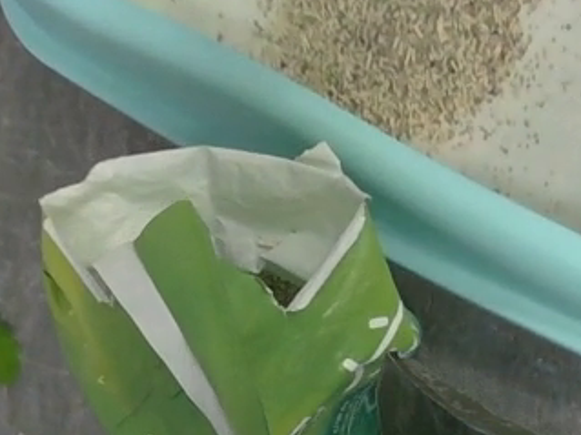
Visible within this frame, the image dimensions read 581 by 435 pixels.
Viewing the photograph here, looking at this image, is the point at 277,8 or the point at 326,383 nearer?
the point at 326,383

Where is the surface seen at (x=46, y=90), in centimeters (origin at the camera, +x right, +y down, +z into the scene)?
(-16.4, -8.5, 51.4)

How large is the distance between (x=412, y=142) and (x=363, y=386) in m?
0.224

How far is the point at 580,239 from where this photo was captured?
318mm

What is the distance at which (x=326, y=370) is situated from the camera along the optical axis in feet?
0.813

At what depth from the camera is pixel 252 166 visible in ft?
0.898

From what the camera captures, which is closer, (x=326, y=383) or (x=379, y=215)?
(x=326, y=383)

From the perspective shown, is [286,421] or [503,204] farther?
[503,204]

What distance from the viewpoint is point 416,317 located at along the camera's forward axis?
0.450 m

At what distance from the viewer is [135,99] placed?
1.268ft

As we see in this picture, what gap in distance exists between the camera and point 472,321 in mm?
442

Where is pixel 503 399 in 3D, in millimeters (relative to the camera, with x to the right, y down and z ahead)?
(112, 98, 433)

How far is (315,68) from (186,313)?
0.293 meters

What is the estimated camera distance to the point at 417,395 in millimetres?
126

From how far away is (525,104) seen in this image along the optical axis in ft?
1.467

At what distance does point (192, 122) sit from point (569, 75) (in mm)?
208

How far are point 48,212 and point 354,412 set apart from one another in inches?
4.86

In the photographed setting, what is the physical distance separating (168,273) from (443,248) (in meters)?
0.173

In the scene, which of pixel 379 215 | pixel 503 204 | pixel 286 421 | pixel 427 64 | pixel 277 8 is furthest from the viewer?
pixel 277 8

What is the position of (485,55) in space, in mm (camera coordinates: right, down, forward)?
(103, -87, 451)

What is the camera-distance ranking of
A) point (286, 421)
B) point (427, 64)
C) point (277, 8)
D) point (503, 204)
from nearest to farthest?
1. point (286, 421)
2. point (503, 204)
3. point (427, 64)
4. point (277, 8)

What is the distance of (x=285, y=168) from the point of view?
0.274 meters

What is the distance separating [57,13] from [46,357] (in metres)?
0.238
